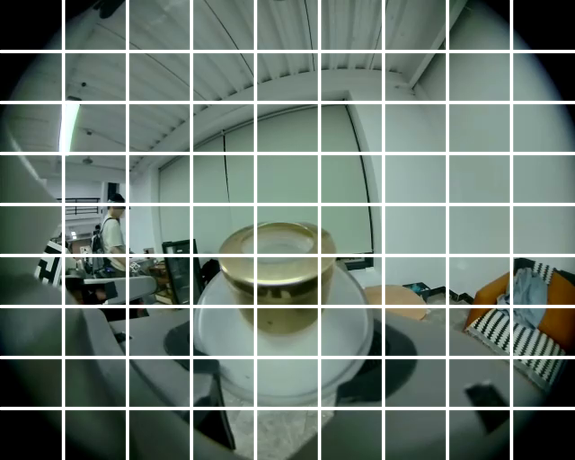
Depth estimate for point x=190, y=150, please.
6.1 ft or so.
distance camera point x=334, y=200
About 4.9 ft from the camera.
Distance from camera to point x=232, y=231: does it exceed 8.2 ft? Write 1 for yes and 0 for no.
0
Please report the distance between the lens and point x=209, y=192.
Point x=209, y=192 sits about 6.0 ft away.
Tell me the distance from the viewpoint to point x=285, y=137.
About 5.1 ft.
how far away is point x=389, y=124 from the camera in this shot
Estimated at 3.6 ft.
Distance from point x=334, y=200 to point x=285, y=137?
I get 3.3 ft.
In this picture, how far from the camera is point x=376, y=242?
That's 4.4 ft.
